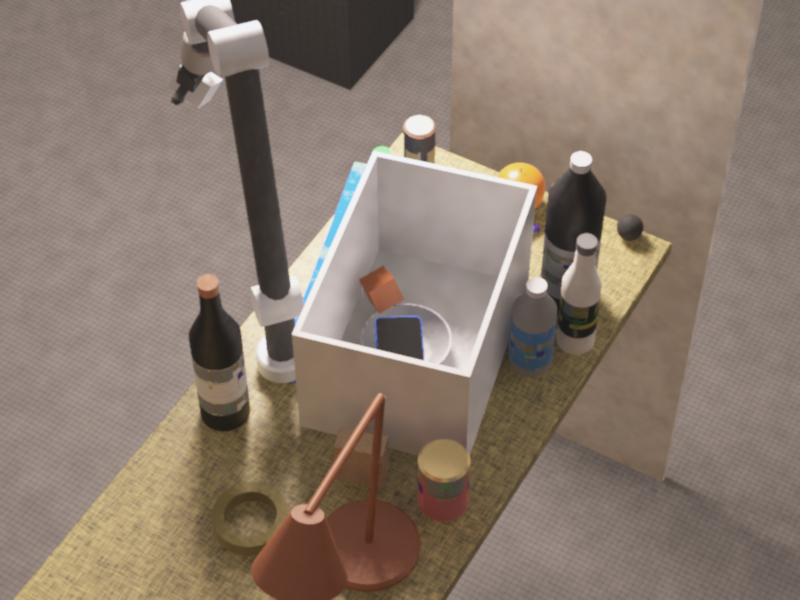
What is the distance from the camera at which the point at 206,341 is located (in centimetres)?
241.2

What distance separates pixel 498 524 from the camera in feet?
11.70

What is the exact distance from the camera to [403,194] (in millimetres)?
2673

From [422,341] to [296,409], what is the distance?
0.715 feet

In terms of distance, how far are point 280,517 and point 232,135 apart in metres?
2.03

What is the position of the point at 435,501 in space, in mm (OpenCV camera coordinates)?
(50, 286, 2416)

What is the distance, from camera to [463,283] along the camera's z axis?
274.4 centimetres

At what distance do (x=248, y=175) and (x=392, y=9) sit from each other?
2175 mm

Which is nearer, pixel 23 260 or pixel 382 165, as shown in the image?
pixel 382 165

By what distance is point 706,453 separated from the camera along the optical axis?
3681 mm

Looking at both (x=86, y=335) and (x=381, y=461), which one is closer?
(x=381, y=461)

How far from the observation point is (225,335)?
2.41 m

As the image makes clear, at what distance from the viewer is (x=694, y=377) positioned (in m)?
3.81

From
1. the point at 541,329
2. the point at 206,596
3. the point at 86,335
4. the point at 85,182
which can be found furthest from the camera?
the point at 85,182

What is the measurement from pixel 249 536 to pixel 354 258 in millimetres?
478

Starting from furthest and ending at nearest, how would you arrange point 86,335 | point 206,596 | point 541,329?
point 86,335
point 541,329
point 206,596

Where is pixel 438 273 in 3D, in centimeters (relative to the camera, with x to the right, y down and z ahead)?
(6.2, -4.3, 275.8)

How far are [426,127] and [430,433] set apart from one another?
0.57 m

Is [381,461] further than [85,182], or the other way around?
[85,182]

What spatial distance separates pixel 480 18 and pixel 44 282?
1493 mm

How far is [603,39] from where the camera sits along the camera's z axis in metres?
2.85

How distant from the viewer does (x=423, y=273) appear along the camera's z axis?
9.048 ft

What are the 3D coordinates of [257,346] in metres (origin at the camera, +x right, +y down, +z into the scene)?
(-0.220, 0.072, 2.625)
